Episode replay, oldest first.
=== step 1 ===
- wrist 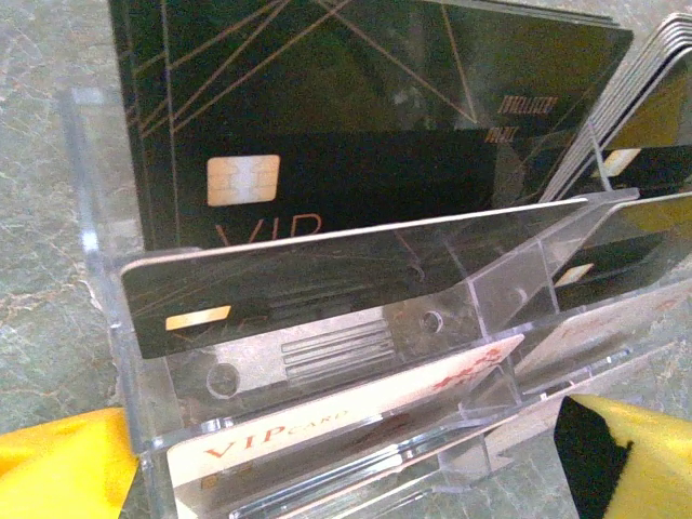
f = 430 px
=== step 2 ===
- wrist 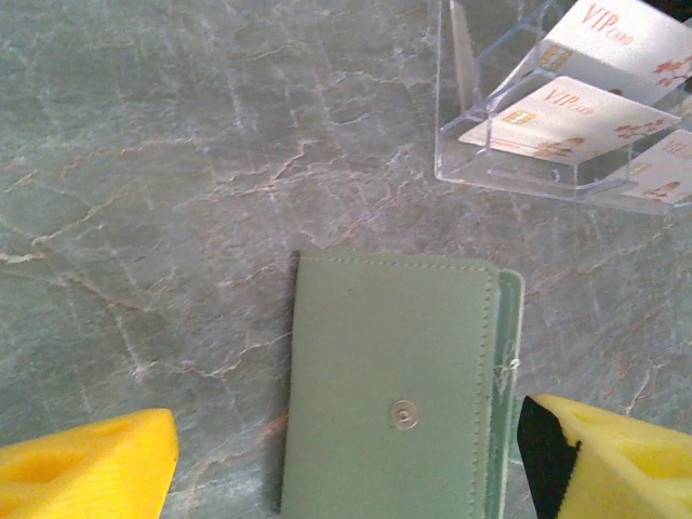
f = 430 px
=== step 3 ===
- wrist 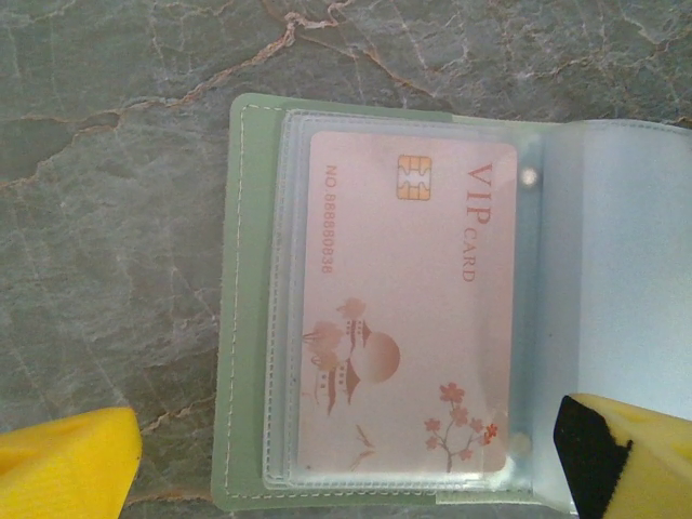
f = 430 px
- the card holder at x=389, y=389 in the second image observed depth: 13.9 cm
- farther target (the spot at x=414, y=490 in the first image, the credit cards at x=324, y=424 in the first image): the spot at x=414, y=490 in the first image
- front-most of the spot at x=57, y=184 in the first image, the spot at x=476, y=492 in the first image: the spot at x=57, y=184 in the first image
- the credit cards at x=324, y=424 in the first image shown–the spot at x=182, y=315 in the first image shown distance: 4.4 cm
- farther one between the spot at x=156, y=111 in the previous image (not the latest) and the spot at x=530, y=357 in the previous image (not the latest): the spot at x=530, y=357 in the previous image (not the latest)
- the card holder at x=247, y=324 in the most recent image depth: 10.8 cm
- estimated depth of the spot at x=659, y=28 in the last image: 12.3 cm
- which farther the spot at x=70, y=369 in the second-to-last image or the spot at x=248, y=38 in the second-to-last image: the spot at x=248, y=38 in the second-to-last image
